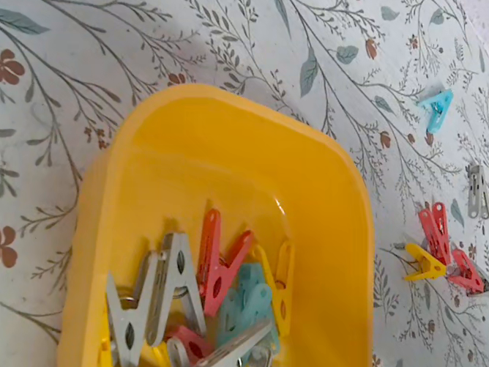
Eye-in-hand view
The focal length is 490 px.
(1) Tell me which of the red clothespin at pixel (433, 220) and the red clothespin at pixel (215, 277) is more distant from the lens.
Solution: the red clothespin at pixel (433, 220)
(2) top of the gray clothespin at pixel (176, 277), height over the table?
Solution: roughly 0.7 inches
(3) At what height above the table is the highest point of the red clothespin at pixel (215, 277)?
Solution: roughly 0.7 inches
